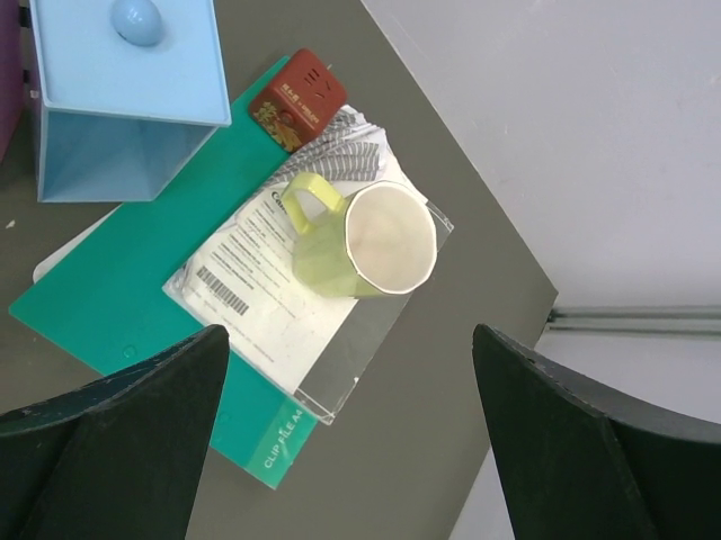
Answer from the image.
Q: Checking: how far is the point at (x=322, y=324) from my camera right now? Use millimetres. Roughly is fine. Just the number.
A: 401
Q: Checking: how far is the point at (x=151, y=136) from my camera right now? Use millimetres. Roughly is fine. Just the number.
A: 314
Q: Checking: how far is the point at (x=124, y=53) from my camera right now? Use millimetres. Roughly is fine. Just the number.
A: 183
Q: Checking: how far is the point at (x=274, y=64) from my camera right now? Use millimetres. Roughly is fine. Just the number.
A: 412
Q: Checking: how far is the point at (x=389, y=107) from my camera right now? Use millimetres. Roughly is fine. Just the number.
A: 495
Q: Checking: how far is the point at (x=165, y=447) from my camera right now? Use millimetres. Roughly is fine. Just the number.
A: 99
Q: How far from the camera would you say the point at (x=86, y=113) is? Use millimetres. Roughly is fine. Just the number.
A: 174
